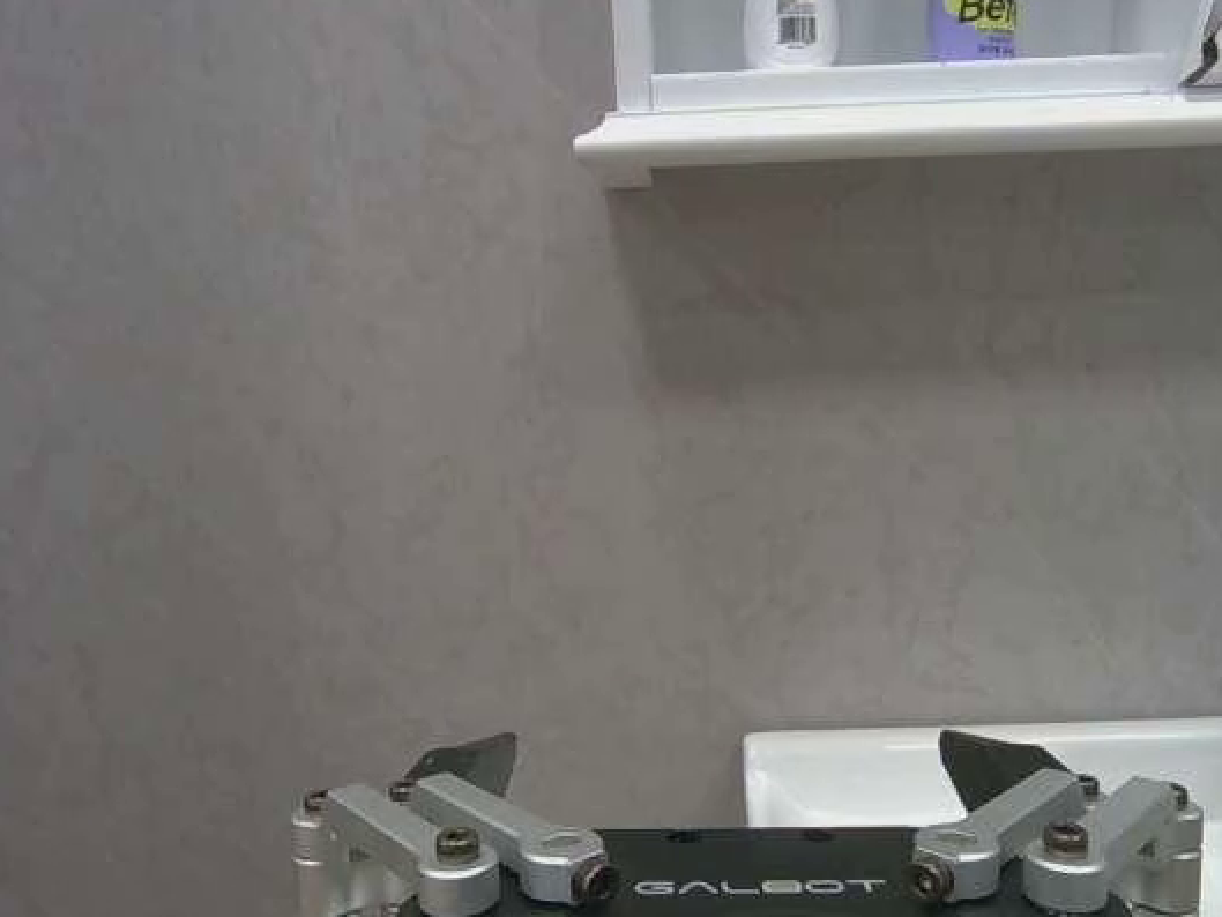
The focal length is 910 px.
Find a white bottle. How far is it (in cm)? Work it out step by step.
Position in the image: (788, 8)
Edge pixels: (744, 21), (837, 21)
Size in pixels = 837 - 744 = 93 px
Real size: about 4.7 cm
Depth = focal length * real size / size in pixels = 910 * 4.7 / 93 = 46.0 cm
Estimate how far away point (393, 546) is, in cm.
61.2
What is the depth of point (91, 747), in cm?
65.5
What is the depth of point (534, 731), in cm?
61.8
